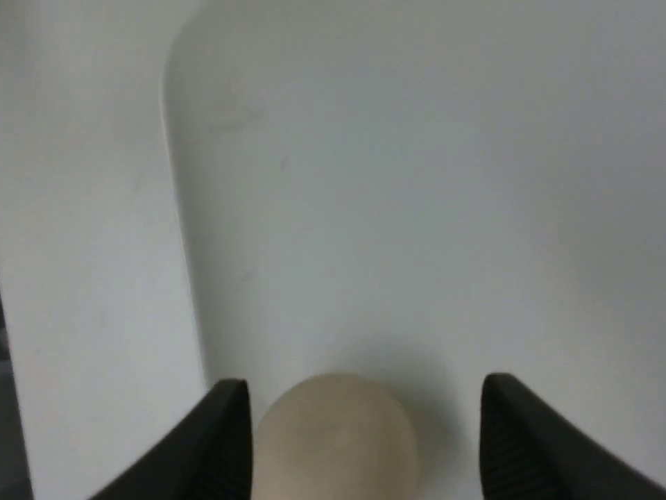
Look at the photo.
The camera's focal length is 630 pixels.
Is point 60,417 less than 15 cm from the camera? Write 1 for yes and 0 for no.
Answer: 0
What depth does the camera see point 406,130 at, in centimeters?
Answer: Around 22.5 cm.
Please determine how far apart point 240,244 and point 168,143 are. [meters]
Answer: Somewhere around 0.064 m.
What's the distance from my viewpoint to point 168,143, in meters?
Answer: I'd estimate 0.275 m.
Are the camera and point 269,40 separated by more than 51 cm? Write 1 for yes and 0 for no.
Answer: 0
